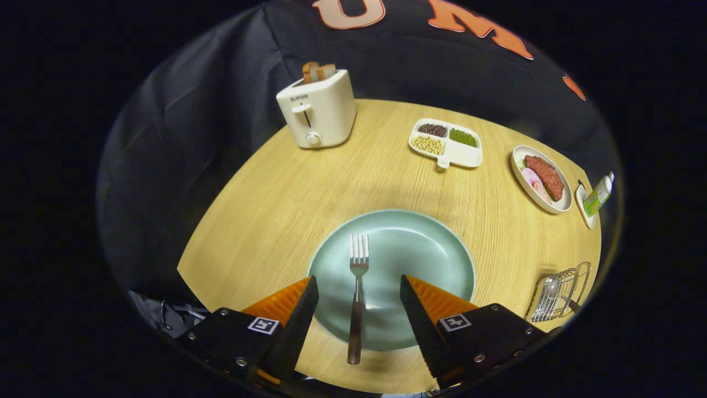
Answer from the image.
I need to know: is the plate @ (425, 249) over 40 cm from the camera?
no

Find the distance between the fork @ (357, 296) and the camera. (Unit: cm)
18.2 cm

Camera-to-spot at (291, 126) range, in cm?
32.6 cm

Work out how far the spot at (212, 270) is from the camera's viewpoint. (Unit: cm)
24.9 cm

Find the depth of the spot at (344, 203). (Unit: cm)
29.7 cm

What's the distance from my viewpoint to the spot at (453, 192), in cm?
27.9 cm

